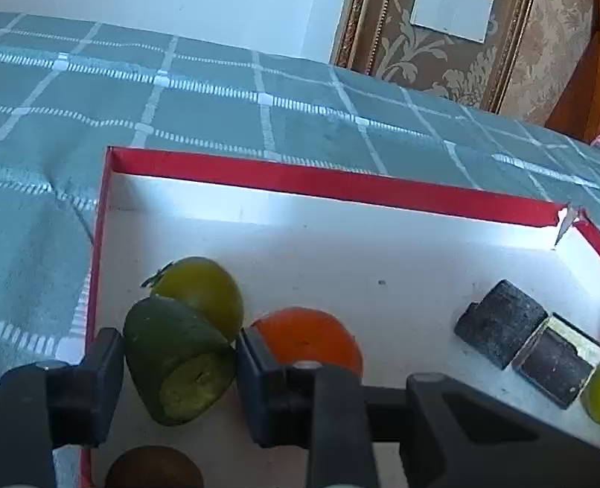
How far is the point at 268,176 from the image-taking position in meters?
0.29

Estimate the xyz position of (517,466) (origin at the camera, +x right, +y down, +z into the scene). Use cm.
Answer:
(3.2, 3.1, 6.9)

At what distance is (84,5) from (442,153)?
566 millimetres

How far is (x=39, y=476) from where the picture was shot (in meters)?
0.06

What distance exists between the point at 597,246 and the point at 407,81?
2.093 ft

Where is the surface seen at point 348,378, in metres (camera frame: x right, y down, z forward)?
(0.009, 0.025, 0.101)

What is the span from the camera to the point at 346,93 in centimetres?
55.6

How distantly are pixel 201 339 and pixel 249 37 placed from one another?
79.3cm

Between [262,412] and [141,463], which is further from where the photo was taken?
[141,463]

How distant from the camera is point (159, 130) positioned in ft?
1.20

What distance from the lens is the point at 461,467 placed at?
70 millimetres

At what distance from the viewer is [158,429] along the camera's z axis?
0.560 ft

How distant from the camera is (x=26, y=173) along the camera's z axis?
0.896 ft

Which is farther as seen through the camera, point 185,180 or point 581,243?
point 581,243

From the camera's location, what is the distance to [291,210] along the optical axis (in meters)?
0.30

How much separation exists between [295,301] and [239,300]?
0.162 ft

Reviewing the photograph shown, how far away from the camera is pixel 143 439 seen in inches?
6.52

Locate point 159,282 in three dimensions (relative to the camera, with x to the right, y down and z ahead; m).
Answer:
(-0.051, 0.014, 0.197)

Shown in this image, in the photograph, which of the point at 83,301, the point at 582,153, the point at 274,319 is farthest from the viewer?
the point at 582,153

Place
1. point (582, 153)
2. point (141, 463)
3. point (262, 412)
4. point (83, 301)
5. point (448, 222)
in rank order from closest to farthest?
point (262, 412) < point (141, 463) < point (83, 301) < point (448, 222) < point (582, 153)

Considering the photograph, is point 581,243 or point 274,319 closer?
point 274,319

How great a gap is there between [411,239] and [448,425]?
0.24m

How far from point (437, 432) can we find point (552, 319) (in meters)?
0.19
